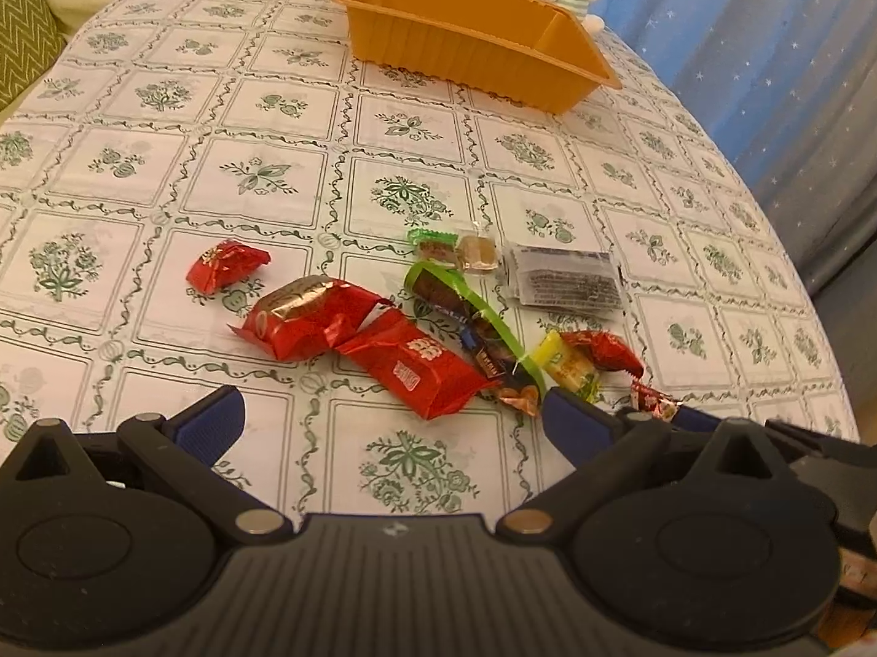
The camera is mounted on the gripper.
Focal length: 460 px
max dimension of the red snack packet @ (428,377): 5.9 cm
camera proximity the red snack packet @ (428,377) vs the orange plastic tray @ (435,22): the red snack packet
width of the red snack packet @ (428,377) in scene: 3.1 cm
